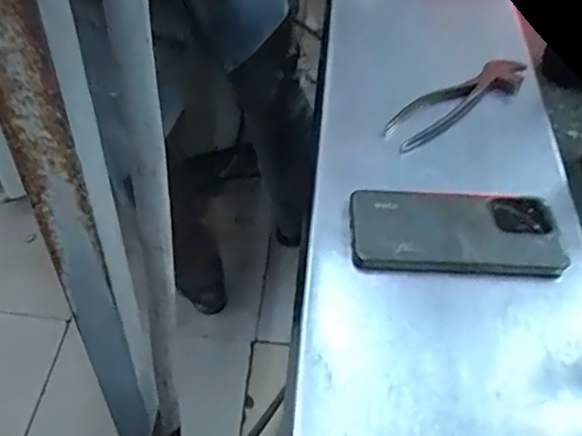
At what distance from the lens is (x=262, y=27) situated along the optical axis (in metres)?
0.813

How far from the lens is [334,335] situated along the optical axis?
43.9 centimetres

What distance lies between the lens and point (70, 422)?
1.179 m

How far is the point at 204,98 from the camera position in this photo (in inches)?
56.09

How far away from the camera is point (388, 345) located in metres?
0.436

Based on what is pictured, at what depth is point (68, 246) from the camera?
0.307 meters

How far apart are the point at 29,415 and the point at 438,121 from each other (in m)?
0.993

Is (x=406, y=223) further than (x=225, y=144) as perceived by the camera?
No

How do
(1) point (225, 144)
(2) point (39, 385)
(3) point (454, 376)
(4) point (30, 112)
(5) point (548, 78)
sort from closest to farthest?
(4) point (30, 112)
(3) point (454, 376)
(5) point (548, 78)
(2) point (39, 385)
(1) point (225, 144)

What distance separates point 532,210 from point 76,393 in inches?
39.99

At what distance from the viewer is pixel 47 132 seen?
0.246 m

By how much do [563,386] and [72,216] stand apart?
1.127 feet

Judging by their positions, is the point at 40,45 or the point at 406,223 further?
the point at 406,223

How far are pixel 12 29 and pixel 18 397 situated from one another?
114.9cm

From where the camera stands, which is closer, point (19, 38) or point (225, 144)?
point (19, 38)

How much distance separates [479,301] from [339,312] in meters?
0.109

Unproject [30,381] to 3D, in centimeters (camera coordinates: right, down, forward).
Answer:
(-52.2, 32.9, 120.8)

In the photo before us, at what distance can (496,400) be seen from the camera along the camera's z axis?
0.410 meters

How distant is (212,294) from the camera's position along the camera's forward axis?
1290 millimetres

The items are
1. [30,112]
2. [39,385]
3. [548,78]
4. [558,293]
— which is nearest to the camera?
[30,112]

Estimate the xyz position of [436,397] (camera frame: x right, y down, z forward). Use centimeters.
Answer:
(9.9, 12.2, 41.0)

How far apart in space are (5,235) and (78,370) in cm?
40.9

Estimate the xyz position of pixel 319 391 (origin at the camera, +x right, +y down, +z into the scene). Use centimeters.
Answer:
(1.9, 11.8, 40.8)
